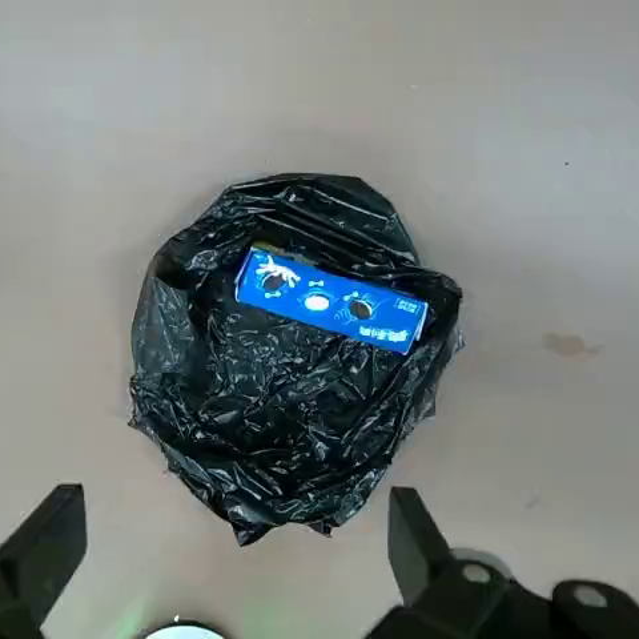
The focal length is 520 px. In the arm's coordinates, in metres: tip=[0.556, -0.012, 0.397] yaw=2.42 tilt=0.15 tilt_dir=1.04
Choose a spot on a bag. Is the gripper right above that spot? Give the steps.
Bag: at (280, 412)
Where the gripper would land: (253, 285)
Error right in the image ~ 0.026 m
Error up in the image ~ -0.155 m
Image right, in the arm's axes = (cos(yaw), sin(yaw)) = (cos(2.42), sin(2.42)) = (-0.751, 0.661)
Image up, in the arm's axes = (-sin(yaw), cos(yaw)) = (-0.661, -0.751)
Move = error right * image right + error up * image up = 0.026 * (-0.751, 0.661) + (-0.155) * (-0.661, -0.751) = (0.083, 0.134) m
Target = tip + move = (0.556, -0.012) + (0.083, 0.134) = (0.639, 0.122) m
Distance to move = sqrt(0.083**2 + 0.134**2) = 0.158 m
Lined up (within 0.02 m)? 0.158 >= 0.02, so no
